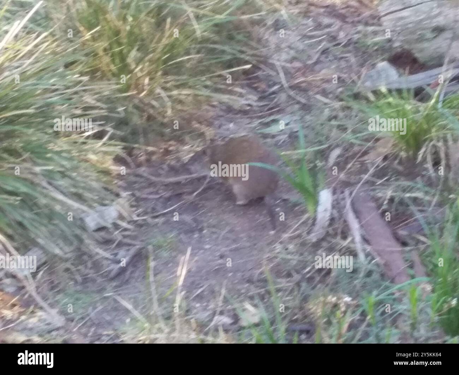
From the viewpoint of this photo, the reddish brown bark piece is 2.57m away.
Seen from the camera, the spot at pixel (93, 321) lies at a depth of 2.54m.
In camera coordinates, the spot at pixel (93, 206) has a depth of 2.61m.
The scene depth at the spot at pixel (20, 297) is 2.53m.
The spot at pixel (161, 28) lies at roughly 2.71m from the camera.
Measured point to point, the reddish brown bark piece located at (380, 237) and the spot at pixel (93, 321) are 0.94m apart.
